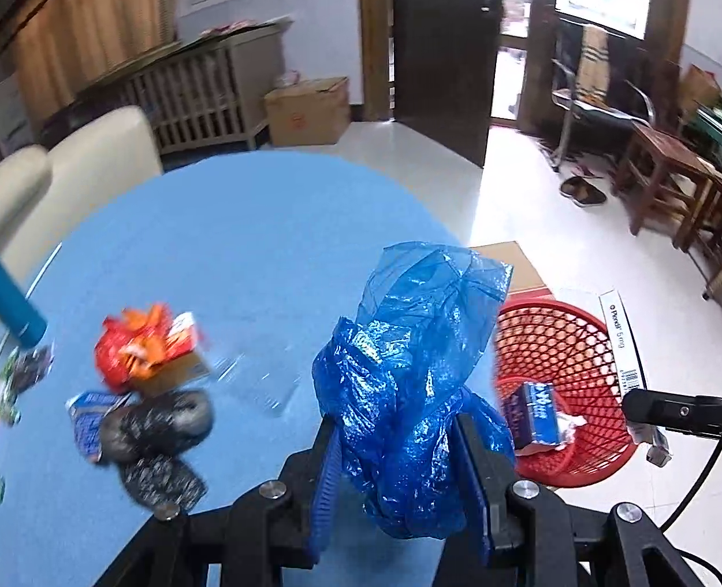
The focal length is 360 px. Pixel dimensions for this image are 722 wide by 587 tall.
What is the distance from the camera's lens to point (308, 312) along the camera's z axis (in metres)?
0.362

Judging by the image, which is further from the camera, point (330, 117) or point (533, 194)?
point (330, 117)

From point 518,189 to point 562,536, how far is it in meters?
1.897

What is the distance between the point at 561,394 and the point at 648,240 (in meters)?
1.525

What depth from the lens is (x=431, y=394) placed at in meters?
0.109

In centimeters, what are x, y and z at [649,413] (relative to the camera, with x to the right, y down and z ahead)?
(15.0, 5.9, 13.2)

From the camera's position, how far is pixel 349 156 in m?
2.023

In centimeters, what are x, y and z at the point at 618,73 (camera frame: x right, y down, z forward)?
(161.6, -153.1, 153.1)

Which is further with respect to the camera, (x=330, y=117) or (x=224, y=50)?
(x=330, y=117)

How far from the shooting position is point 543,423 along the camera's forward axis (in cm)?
36.7

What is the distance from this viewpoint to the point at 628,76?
4.980 feet

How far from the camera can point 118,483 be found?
24.3 centimetres

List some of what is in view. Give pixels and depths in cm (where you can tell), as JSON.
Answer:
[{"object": "round blue table", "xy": [233, 248], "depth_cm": 45.5}, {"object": "crumpled blue plastic bag", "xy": [418, 375], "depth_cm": 11.5}, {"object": "basket", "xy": [562, 340], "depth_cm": 41.9}, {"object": "cream sofa", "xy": [77, 167]}, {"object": "blue packet", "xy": [86, 427]}]

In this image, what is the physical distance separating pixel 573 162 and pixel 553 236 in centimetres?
94.8

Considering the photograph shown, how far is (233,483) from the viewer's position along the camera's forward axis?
245 mm

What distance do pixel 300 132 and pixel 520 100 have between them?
156.7cm

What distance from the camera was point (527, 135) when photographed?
2.225 m

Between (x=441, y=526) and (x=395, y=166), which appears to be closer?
(x=441, y=526)
